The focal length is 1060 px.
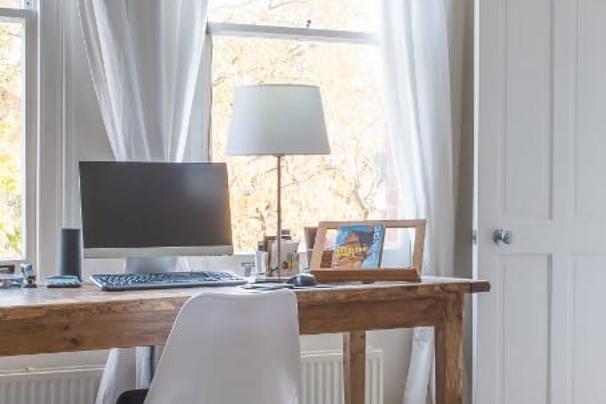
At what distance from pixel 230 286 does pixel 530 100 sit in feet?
5.97

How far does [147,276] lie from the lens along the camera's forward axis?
328cm

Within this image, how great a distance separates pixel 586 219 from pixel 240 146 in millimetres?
1754

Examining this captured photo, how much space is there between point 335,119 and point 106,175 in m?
1.27

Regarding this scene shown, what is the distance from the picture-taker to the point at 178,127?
386 cm

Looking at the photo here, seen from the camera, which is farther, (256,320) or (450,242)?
(450,242)

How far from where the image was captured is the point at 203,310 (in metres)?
2.61

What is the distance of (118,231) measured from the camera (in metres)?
3.38

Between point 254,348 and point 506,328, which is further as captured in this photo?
point 506,328

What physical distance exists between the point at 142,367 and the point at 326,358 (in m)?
0.78

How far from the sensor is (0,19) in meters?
3.77

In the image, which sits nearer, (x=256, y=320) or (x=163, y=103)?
(x=256, y=320)

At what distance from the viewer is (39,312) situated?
2.74 m

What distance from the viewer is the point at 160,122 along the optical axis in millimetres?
3800

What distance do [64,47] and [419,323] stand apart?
5.29 feet

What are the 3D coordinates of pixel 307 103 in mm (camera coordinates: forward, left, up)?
(3520, -15, 323)

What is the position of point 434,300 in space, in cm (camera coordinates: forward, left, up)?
(331, -41, -31)

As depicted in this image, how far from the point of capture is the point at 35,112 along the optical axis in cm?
380

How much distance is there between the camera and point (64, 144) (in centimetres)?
380

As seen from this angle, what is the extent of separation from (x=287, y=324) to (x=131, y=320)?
0.45m

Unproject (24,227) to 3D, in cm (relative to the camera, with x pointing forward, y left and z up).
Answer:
(378, 99, -9)
